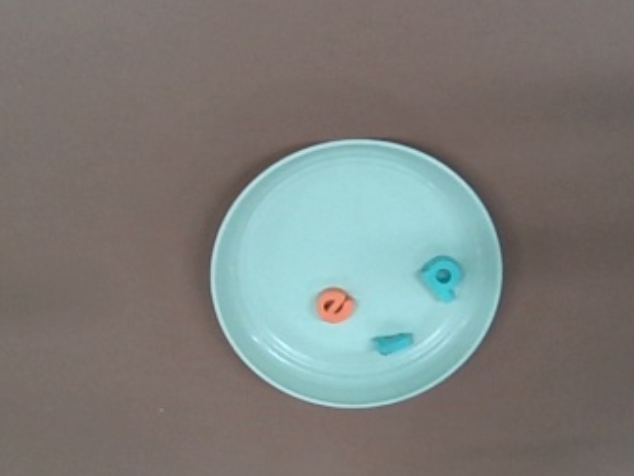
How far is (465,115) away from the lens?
482 mm

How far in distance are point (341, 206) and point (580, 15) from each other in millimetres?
196

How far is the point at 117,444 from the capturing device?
0.57 meters

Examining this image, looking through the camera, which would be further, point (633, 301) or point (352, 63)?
point (633, 301)

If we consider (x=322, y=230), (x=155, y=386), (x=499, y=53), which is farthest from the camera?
(x=155, y=386)

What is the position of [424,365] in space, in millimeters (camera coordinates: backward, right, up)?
(-529, 79, -94)

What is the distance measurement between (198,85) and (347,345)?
0.21 meters

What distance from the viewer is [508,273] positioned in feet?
1.70

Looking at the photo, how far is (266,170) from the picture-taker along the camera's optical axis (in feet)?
1.54

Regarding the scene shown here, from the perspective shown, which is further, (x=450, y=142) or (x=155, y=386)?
(x=155, y=386)

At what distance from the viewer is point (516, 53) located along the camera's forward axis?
46.8 cm

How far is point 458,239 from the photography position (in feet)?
1.66

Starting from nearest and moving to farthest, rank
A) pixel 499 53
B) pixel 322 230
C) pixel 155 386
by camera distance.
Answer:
pixel 499 53 → pixel 322 230 → pixel 155 386

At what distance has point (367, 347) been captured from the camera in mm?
535

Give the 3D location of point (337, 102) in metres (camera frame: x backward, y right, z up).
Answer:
(-0.480, 0.014, 0.088)

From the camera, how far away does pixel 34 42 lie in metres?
0.47

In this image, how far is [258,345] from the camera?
20.67 inches

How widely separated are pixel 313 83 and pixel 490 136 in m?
0.12

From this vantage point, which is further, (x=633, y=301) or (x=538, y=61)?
(x=633, y=301)

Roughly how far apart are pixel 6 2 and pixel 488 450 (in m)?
0.47

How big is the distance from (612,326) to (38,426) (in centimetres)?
44.4

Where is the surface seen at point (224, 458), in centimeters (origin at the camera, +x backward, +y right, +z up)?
(-57.4, -7.3, -17.5)

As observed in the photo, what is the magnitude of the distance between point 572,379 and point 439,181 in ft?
0.65
